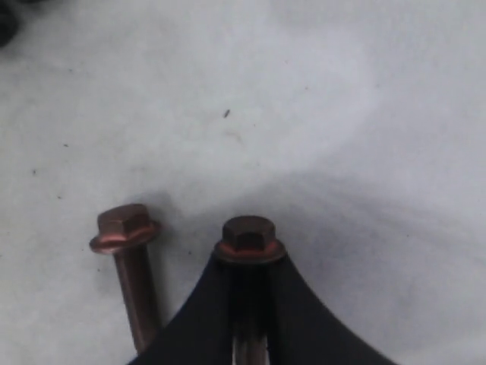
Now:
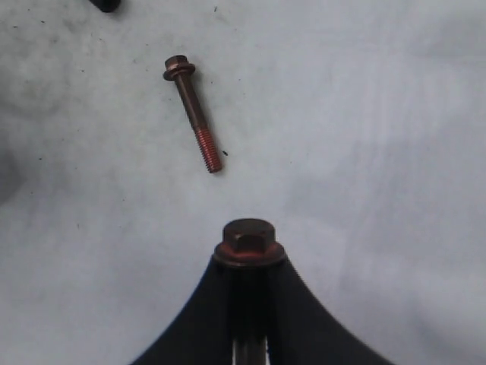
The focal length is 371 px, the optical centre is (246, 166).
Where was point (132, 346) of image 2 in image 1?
out of view
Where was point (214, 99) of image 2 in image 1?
hidden
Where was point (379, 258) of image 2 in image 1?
out of view
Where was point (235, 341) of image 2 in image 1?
on the gripper
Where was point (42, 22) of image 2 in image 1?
out of view
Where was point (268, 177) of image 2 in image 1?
out of view
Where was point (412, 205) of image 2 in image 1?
out of view
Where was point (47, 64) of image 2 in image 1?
out of view
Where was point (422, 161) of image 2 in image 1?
out of view
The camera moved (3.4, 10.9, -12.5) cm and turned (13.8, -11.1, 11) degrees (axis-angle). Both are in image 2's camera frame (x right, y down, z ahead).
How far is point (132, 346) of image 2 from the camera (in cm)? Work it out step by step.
Same point in image 1: out of view, so can't triangulate
Depth by eye ≈ 22.0 cm
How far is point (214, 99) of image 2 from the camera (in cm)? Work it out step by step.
Same point in image 1: hidden, so can't triangulate
Depth by eye ≈ 22.6 cm
